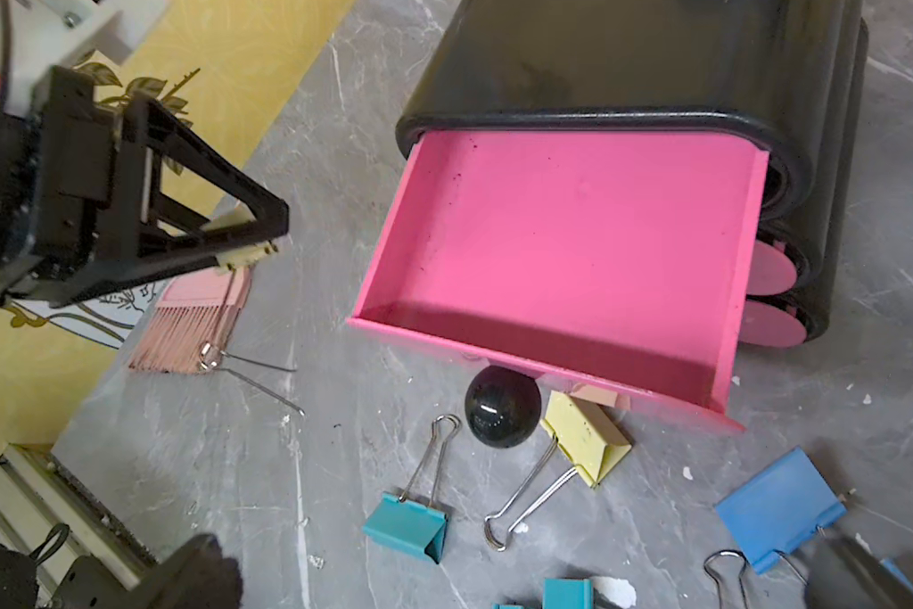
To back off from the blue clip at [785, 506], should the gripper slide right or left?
left
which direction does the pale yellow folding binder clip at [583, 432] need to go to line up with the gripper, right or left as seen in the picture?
left
